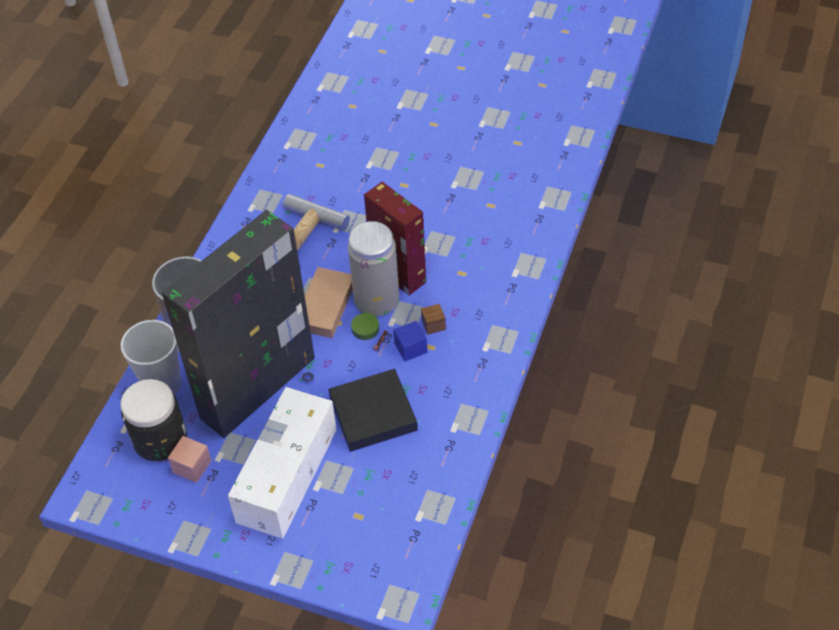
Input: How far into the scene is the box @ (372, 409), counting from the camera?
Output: 6.1 feet.
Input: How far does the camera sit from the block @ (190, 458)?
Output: 5.9 feet.
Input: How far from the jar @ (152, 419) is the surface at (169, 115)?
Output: 5.5 feet.
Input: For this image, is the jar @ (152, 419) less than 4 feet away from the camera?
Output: No.
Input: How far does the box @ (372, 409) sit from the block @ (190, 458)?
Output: 0.9 feet.
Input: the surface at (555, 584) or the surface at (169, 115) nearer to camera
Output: The surface at (555, 584).
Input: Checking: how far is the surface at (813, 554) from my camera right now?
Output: 8.1 feet.
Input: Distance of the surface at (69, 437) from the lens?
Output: 8.8 feet.
